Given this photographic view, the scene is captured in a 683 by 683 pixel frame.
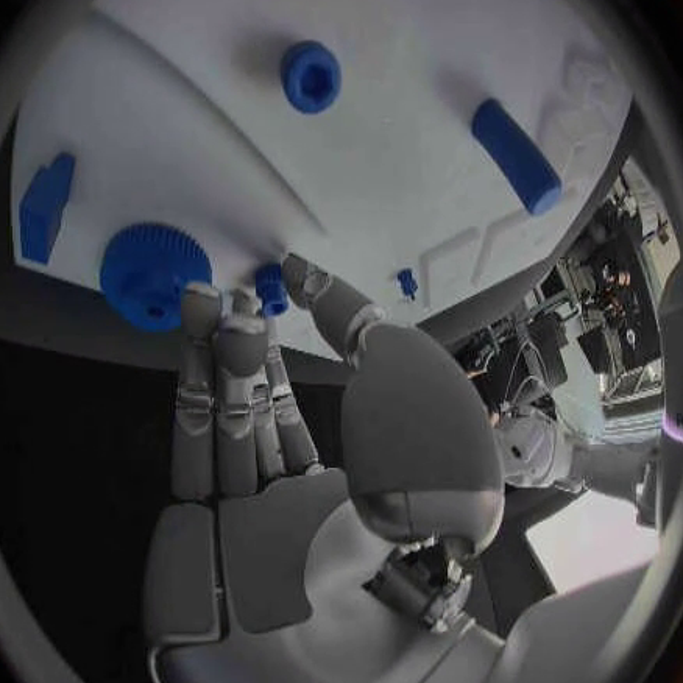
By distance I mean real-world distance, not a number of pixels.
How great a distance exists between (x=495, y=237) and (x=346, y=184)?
151mm

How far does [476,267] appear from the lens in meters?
0.198

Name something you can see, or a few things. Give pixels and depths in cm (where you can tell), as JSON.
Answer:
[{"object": "blue block", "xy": [46, 209]}, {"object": "blue ring", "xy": [311, 74]}, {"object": "blue gear", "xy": [156, 275], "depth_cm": 6.8}]

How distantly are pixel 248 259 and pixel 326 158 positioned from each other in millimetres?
66

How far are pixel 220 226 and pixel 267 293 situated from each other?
1.55 inches

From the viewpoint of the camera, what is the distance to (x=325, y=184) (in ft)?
0.245

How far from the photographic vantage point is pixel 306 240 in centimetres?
11.2

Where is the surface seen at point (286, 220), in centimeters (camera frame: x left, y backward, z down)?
(2.7, -9.5, -4.8)

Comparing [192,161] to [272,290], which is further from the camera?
[272,290]

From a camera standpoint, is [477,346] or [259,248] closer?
[259,248]

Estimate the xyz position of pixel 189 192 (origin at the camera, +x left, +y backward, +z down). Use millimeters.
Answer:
(60, -63, -49)

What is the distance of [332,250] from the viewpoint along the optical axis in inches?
4.97

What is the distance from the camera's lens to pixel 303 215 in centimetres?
9.7

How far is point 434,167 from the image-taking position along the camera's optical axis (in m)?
0.082

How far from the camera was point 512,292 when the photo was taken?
1.159 ft

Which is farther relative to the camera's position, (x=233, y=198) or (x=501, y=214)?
(x=501, y=214)

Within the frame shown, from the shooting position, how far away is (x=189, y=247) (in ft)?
0.253

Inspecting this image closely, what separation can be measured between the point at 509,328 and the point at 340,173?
56.70 inches
